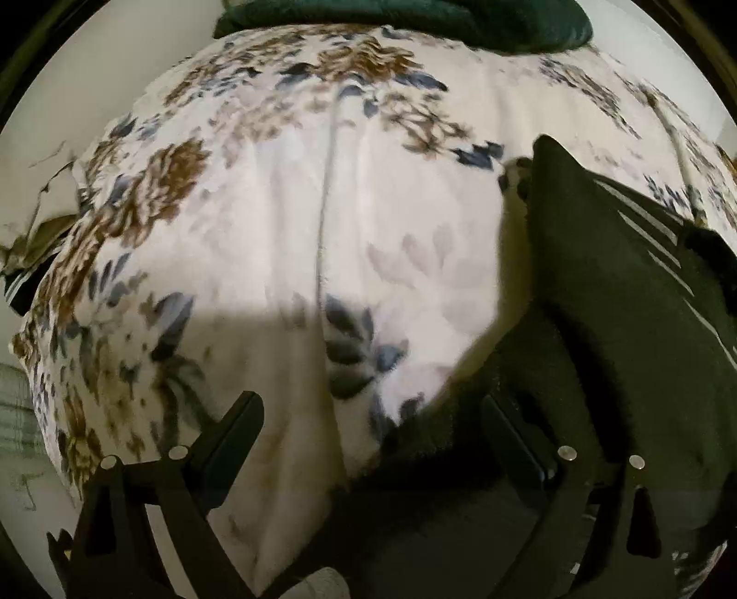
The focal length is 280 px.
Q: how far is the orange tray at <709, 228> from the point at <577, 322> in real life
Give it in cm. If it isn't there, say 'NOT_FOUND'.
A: NOT_FOUND
Q: Is there a floral bedspread in view?
A: Yes.
